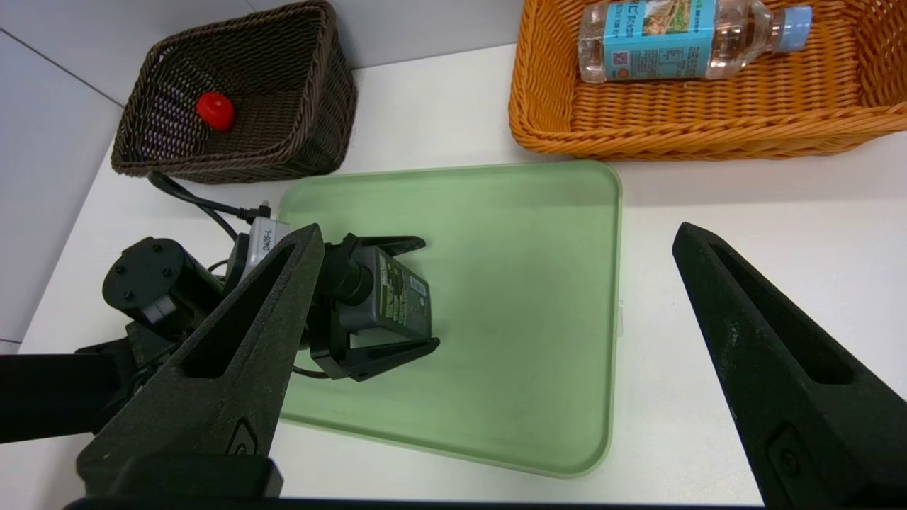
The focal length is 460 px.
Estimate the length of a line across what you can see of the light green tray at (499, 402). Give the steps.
True size ≈ 27.4 cm
Edges: (450, 169), (450, 455)
Apparent size = 455 − 169 = 286 px
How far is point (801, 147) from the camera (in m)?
0.35
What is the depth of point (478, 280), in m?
0.43
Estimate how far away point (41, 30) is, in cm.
62.5
